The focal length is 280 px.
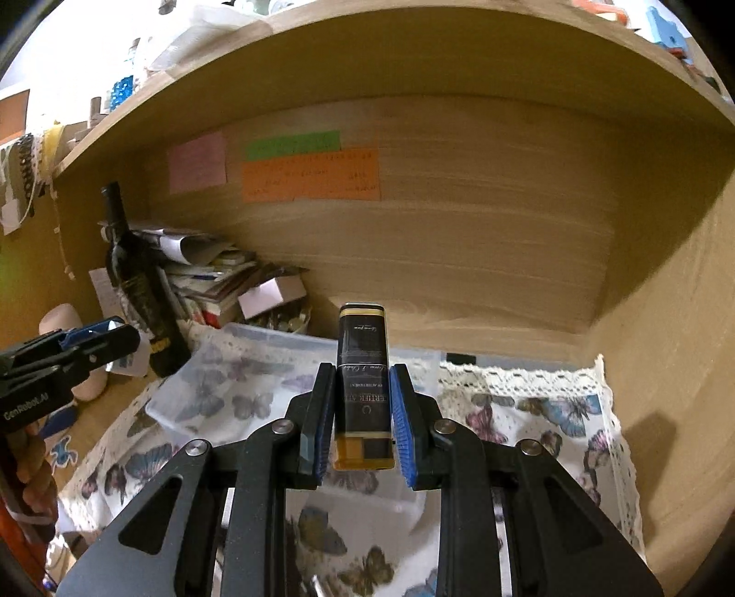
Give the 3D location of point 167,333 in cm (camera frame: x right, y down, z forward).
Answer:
(-27.8, 4.1, 34.1)

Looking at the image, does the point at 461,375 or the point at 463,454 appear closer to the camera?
the point at 463,454

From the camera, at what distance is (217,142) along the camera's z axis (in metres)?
0.346

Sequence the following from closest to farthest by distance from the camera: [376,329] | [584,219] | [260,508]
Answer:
1. [260,508]
2. [376,329]
3. [584,219]

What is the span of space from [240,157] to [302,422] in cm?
40.2

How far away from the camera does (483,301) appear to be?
0.360 m

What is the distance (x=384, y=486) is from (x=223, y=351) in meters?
0.283

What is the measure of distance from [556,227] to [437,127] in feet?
0.616

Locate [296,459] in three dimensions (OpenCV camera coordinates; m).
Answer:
(-0.018, 0.044, 0.071)

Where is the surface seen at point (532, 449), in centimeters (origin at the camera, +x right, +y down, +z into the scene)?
(5.0, 4.2, 6.3)

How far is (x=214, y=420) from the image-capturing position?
0.285m

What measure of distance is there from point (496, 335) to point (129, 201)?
2.301ft

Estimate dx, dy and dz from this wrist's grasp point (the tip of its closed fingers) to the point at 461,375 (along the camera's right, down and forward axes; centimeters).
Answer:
(12.4, 5.1, 20.0)

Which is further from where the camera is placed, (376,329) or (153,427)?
(153,427)

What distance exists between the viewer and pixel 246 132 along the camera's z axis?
329 mm

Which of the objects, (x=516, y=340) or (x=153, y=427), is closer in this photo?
(x=153, y=427)

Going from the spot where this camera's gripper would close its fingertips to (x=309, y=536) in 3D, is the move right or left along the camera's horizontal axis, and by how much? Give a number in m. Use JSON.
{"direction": "left", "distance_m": 0.044}

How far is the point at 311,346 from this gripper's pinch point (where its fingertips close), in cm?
20.3

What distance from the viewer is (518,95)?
205mm

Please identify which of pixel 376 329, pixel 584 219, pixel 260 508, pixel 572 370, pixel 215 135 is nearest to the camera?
pixel 260 508

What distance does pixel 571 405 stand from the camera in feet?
0.847

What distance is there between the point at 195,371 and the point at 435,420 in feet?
1.224

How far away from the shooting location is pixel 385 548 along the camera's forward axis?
0.553 feet

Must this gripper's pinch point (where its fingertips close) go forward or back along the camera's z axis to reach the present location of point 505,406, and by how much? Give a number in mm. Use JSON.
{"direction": "forward", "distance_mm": 159}

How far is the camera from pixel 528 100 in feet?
0.684

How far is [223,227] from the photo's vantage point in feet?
1.381

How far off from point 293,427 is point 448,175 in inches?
12.33
